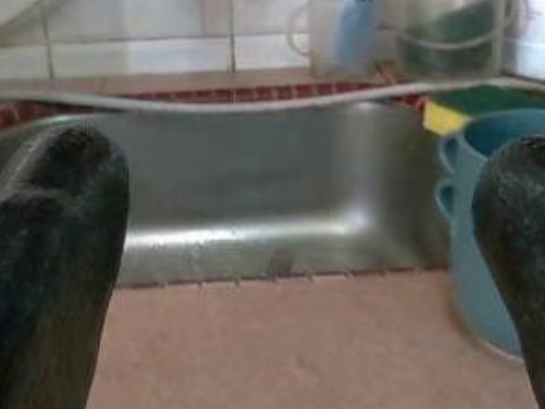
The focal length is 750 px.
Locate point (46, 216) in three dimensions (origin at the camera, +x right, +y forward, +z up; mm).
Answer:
(-23, 77, -1)

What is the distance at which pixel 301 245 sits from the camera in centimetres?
73.7

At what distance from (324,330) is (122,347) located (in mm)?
97

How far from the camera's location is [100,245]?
3.64 inches

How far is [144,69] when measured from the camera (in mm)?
762

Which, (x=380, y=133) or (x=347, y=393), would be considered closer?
(x=347, y=393)

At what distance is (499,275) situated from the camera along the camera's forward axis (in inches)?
4.02

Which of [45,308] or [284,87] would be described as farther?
[284,87]

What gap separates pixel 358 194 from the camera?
28.69 inches

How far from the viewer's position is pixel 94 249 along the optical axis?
89 mm

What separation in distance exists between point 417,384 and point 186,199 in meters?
0.434

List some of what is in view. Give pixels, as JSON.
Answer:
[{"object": "blue cup", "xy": [479, 264]}]

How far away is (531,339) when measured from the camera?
3.64 inches

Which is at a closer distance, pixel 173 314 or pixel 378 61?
pixel 173 314

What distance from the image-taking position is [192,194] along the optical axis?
2.391 feet

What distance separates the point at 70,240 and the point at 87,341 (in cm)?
1.5

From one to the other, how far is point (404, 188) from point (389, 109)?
2.91 inches

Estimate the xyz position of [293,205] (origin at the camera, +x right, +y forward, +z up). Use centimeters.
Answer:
(2.1, 74.1, 0.0)
